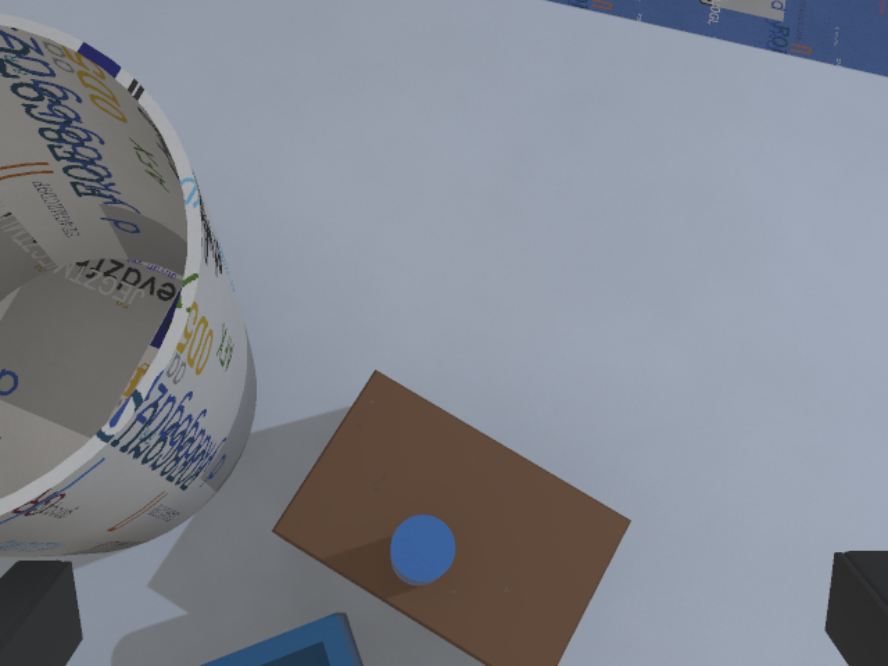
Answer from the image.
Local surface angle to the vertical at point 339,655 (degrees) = 89 degrees
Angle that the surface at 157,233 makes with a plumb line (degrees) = 4 degrees
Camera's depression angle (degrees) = 72 degrees
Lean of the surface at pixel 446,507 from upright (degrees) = 90 degrees
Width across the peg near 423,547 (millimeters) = 11 millimeters
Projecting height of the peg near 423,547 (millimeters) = 26 millimeters
